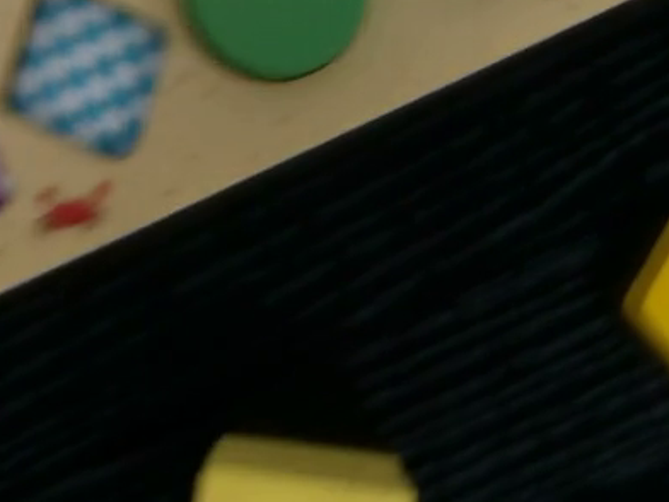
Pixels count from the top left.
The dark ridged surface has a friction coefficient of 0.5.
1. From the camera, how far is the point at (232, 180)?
approximately 226 mm
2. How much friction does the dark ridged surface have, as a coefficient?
0.5
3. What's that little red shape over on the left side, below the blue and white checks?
It looks like a picture of a red crab.
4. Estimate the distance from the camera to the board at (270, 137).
approximately 228 mm
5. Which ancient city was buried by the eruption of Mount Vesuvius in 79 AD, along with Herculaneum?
Pompeii
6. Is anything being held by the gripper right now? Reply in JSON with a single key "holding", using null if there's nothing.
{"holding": null}
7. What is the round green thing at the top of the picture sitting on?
a sandy-coloured board
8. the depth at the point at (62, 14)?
approximately 227 mm
